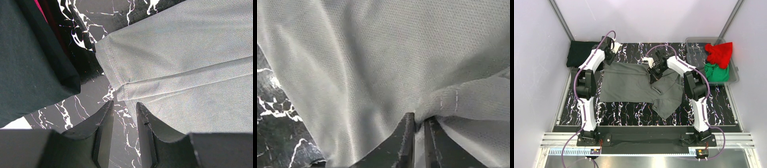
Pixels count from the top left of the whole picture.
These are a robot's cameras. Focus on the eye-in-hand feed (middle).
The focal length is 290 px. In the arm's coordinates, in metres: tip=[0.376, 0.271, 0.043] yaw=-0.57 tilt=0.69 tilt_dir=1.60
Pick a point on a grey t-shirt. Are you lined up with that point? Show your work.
Grey t-shirt: pixel (405, 14)
Spot straight below the gripper: (418, 119)
Offset right in the image ≈ -0.023 m
Offset up in the image ≈ 0.051 m
Image right, in the arm's axes = (cos(yaw), sin(yaw)) = (cos(-0.57), sin(-0.57)) = (0.842, -0.540)
Image up, in the arm's axes = (-sin(yaw), cos(yaw)) = (0.540, 0.842)
Move = offset right · image right + offset up · image up = -0.023 · (0.842, -0.540) + 0.051 · (0.540, 0.842) = (0.008, 0.055) m
Target = tip + move = (0.376, 0.271) + (0.008, 0.055) = (0.384, 0.326) m
Length of the move = √(0.008² + 0.055²) = 0.056 m
Lined up (within 0.02 m)? 0.056 ≥ 0.02, so no
